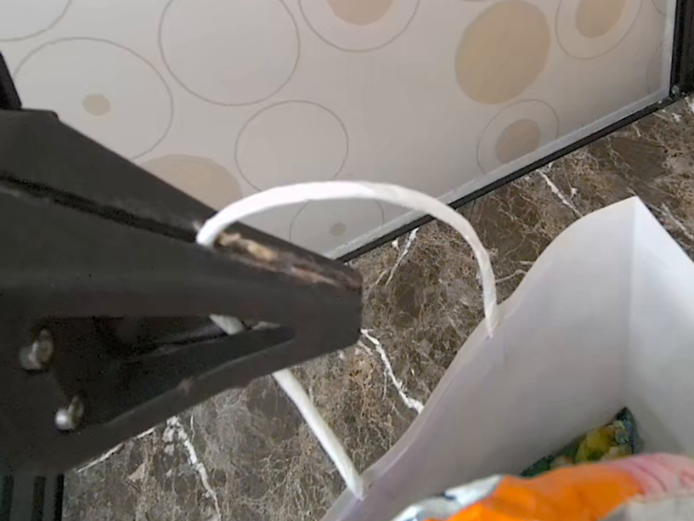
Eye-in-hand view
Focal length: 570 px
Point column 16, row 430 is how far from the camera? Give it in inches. Looks like 5.5 inches.
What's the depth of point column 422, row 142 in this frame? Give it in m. It's about 0.590 metres away.
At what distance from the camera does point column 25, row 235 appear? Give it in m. 0.121 metres or so.
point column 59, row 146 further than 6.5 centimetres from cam yes
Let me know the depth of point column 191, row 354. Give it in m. I'd estimate 0.151 metres.
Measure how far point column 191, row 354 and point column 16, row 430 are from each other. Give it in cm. The distance is about 3.5 centimetres.
